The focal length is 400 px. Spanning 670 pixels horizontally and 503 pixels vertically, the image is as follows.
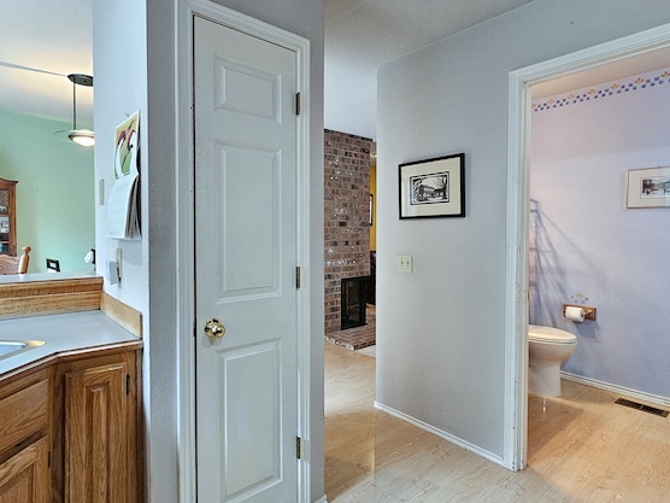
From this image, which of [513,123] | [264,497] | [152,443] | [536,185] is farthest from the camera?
[536,185]

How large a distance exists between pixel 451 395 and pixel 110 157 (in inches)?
85.1

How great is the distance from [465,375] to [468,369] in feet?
0.13

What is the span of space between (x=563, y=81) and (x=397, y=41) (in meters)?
1.48

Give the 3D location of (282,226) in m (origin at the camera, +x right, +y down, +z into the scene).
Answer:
(-0.21, -0.10, 1.62)

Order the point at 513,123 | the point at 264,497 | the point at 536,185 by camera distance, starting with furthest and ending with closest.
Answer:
the point at 536,185 > the point at 513,123 > the point at 264,497

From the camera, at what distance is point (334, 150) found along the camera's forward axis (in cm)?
460

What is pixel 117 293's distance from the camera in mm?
1612

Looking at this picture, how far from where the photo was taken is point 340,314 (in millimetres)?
4781

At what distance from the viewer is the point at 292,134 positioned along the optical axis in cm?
163

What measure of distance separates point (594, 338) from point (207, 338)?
3.04 m

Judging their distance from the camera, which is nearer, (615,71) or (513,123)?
(513,123)

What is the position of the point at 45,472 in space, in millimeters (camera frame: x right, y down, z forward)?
(-845, 641, 1168)

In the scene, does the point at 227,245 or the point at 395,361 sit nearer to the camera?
the point at 227,245

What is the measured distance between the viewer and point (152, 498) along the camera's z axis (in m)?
1.33

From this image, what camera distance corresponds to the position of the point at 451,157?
7.61 feet

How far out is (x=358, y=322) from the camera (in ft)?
16.7

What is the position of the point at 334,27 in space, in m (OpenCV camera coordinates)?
(-0.01, -1.22, 2.17)

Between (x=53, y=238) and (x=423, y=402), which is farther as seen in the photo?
(x=53, y=238)

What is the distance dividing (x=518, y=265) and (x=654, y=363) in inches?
67.1

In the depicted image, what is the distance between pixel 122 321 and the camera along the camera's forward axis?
152cm

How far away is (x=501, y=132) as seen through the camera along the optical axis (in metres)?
2.10

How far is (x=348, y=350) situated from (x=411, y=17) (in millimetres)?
3116
